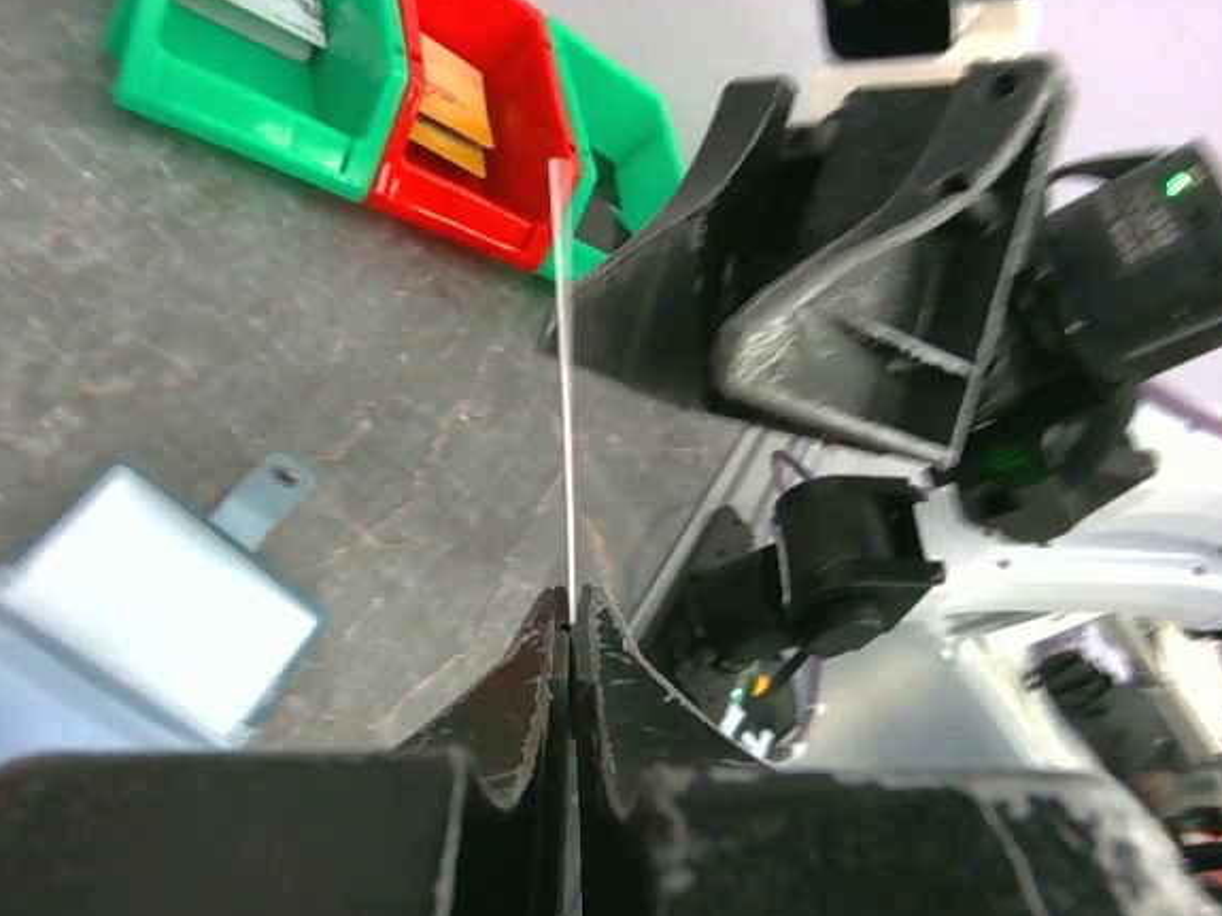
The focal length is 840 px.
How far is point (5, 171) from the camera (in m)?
0.34
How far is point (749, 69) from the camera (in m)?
0.63
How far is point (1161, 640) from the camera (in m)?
1.07
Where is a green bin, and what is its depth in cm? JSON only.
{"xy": [338, 130], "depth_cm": 44.0}
